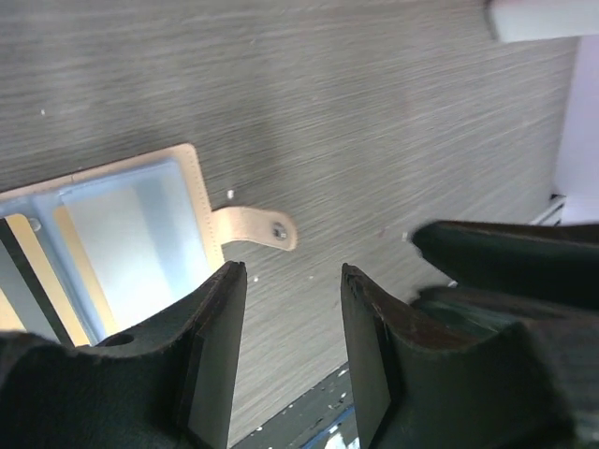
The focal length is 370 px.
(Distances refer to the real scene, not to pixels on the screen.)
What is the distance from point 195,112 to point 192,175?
0.032m

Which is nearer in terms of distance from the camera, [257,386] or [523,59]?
[257,386]

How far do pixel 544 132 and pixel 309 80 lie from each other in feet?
1.312

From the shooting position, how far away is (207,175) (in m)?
0.201

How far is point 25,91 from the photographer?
5.64 inches

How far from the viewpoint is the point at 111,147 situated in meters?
0.168

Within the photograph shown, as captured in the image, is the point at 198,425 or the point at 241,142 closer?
the point at 198,425

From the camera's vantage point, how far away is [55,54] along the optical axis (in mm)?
146

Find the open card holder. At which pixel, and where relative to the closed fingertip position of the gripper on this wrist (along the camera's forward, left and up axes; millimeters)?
(132,225), offset (30, 79, 19)

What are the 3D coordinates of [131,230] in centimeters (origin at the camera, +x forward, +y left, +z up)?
(17.9, 8.3, -0.2)

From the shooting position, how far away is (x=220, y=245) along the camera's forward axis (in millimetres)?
217

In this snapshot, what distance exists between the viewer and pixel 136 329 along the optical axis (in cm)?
8.1

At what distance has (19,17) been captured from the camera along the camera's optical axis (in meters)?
0.137

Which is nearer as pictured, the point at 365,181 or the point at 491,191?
the point at 365,181

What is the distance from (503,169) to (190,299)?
43.1 centimetres

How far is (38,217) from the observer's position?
0.510 feet

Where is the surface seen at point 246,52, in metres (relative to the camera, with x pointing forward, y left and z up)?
(0.195, 0.029, 0.093)
